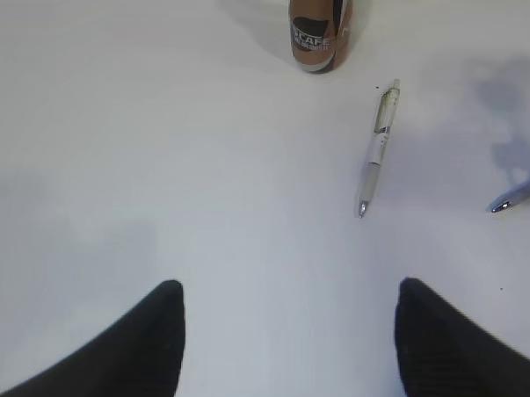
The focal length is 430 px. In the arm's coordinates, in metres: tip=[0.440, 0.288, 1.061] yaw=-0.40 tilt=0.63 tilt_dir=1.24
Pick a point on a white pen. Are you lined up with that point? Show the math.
White pen: pixel (375, 149)
Going straight down, the gripper lands at: (301, 312)
Offset right in the image ~ 0.073 m
Offset up in the image ~ 0.153 m
Image right, in the arm's axes = (cos(yaw), sin(yaw)) = (cos(-0.40), sin(-0.40)) = (0.921, -0.389)
Image up, in the arm's axes = (-sin(yaw), cos(yaw)) = (0.389, 0.921)
Move = offset right * image right + offset up * image up = 0.073 * (0.921, -0.389) + 0.153 * (0.389, 0.921) = (0.127, 0.113) m
New position = tip + move = (0.440, 0.288) + (0.127, 0.113) = (0.567, 0.401) m
Length of the move = sqrt(0.127**2 + 0.113**2) = 0.170 m
Lined up (within 0.02 m)? 0.170 >= 0.02, so no
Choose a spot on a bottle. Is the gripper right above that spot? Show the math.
Bottle: pixel (318, 30)
Going straight down, the gripper lands at: (301, 312)
Offset right in the image ~ 0.017 m
Offset up in the image ~ 0.239 m
Image right, in the arm's axes = (cos(yaw), sin(yaw)) = (cos(-0.40), sin(-0.40)) = (0.921, -0.389)
Image up, in the arm's axes = (-sin(yaw), cos(yaw)) = (0.389, 0.921)
Move = offset right * image right + offset up * image up = 0.017 * (0.921, -0.389) + 0.239 * (0.389, 0.921) = (0.109, 0.214) m
New position = tip + move = (0.440, 0.288) + (0.109, 0.214) = (0.549, 0.502) m
Length of the move = sqrt(0.109**2 + 0.214**2) = 0.240 m
Lined up (within 0.02 m)? 0.240 >= 0.02, so no
